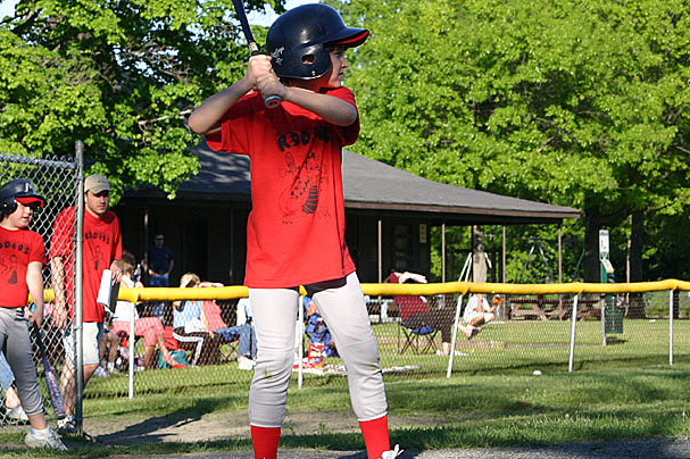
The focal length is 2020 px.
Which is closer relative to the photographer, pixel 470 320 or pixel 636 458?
pixel 636 458

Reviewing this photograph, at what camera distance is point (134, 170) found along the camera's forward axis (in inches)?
1513

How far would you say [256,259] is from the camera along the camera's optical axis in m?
9.20

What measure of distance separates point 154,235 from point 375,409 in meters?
44.4

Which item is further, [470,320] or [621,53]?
[621,53]

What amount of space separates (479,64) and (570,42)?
3599 millimetres

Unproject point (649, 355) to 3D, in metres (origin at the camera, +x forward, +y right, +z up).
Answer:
(29.29, 4.40, -1.81)

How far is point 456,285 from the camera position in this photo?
25.1 meters

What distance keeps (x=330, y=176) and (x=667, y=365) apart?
65.6 ft

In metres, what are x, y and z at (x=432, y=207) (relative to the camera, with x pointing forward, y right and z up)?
(55.71, 2.41, 0.61)

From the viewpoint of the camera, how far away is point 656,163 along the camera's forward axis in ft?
224

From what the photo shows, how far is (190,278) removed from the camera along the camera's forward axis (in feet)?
100

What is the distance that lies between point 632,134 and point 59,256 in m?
49.1

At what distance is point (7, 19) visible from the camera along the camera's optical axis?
1480 inches

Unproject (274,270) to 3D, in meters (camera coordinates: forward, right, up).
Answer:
(9.07, -0.32, -0.19)

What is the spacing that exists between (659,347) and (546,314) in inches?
128

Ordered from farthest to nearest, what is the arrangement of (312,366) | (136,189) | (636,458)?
(136,189) > (312,366) > (636,458)

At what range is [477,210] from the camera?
5743 centimetres

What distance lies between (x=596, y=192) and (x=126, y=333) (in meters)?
43.6

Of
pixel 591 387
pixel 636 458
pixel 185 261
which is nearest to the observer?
pixel 636 458

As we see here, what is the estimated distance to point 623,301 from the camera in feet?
93.3

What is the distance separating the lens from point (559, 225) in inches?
2627

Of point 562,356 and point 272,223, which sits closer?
point 272,223
